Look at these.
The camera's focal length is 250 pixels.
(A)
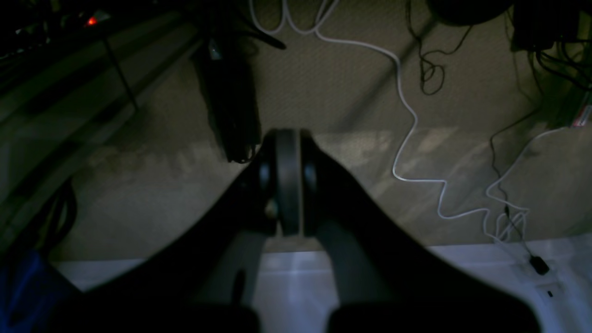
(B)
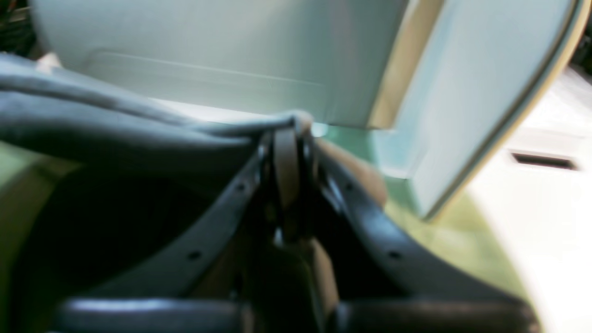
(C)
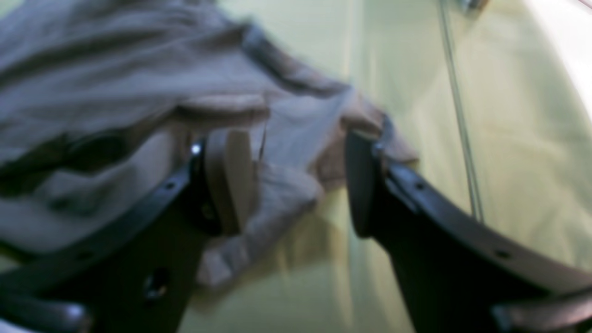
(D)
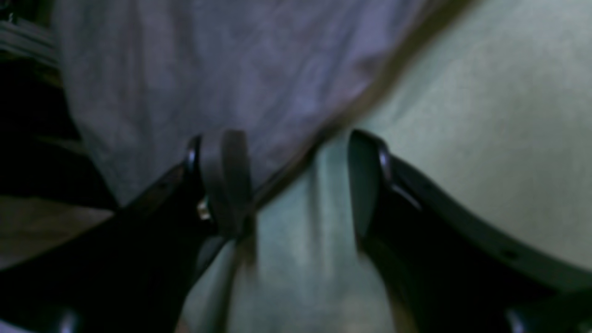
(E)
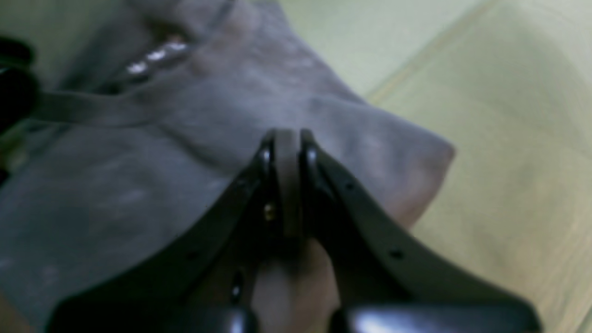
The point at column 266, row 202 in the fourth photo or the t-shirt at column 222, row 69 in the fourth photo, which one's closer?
The point at column 266, row 202 in the fourth photo is closest.
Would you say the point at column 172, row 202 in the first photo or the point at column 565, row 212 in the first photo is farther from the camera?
The point at column 565, row 212 in the first photo sits farther back.
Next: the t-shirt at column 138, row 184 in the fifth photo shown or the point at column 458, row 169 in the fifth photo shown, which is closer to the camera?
The closer one is the t-shirt at column 138, row 184 in the fifth photo shown.
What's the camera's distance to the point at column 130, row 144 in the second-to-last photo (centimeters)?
20 cm, roughly.
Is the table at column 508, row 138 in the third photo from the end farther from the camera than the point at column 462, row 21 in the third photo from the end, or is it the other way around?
The point at column 462, row 21 in the third photo from the end, by depth.
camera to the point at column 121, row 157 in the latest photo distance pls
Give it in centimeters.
The camera is 15 cm from the point at column 121, row 157 in the latest photo.
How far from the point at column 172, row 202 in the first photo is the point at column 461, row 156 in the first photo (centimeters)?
Somewhere around 104 cm.
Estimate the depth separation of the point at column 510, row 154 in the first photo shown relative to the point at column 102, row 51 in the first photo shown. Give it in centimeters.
Around 66 cm, I think.
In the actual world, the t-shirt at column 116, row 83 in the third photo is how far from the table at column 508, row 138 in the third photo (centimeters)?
Looks like 42 cm.
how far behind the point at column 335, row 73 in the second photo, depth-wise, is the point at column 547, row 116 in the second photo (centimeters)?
It's 28 cm deeper.
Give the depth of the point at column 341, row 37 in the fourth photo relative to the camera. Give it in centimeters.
Approximately 13 cm.
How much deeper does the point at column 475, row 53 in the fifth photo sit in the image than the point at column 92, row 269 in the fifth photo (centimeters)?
by 7 cm
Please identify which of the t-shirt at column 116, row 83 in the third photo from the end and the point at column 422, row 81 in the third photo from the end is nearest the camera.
The t-shirt at column 116, row 83 in the third photo from the end.
